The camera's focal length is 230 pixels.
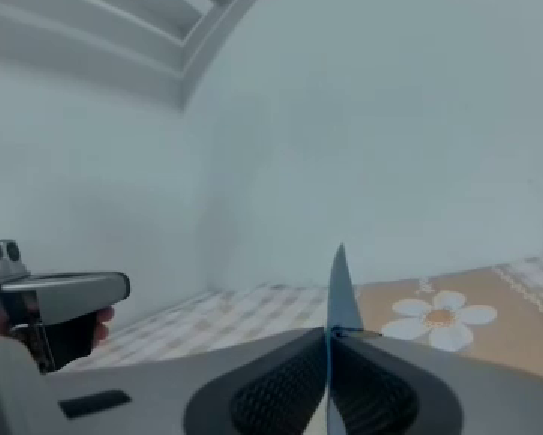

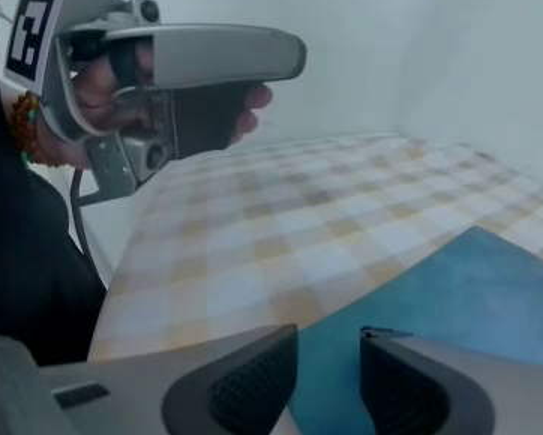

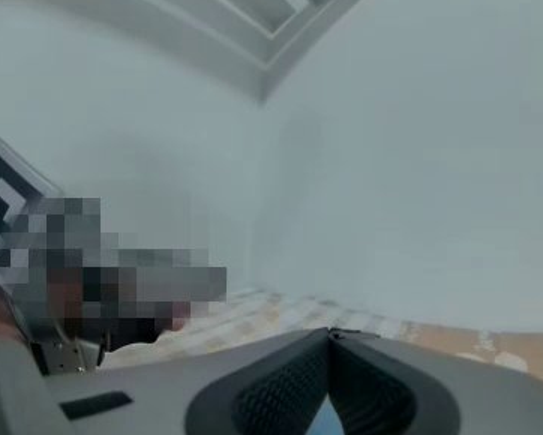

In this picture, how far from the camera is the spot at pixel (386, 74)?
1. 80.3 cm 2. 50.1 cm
2
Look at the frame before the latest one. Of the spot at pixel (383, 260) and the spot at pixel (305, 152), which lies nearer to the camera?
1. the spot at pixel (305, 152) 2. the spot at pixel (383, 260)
2
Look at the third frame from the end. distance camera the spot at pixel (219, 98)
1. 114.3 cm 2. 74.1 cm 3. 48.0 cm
2
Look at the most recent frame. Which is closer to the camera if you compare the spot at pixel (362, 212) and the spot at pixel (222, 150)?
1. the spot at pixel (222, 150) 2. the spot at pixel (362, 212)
2
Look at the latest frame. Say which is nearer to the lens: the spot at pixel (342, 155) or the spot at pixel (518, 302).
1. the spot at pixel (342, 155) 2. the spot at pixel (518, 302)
2
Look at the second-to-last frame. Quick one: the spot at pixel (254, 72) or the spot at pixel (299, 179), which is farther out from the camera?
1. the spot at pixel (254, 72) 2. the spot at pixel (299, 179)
2
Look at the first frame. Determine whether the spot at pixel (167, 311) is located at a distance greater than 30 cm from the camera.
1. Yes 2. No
1
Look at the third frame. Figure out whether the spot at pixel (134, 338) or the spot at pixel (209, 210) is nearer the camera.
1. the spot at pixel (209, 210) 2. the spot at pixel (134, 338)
2
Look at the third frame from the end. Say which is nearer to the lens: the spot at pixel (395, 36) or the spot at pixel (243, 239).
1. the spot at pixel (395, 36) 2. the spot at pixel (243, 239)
1
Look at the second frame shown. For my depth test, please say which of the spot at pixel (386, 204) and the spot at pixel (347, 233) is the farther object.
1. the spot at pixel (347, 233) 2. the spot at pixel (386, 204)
2
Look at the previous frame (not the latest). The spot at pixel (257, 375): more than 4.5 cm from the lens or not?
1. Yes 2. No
1
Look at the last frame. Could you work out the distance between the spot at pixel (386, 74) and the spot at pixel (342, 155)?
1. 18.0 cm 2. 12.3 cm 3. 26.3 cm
3
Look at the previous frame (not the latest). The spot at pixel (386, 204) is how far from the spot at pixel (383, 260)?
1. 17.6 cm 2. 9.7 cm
2
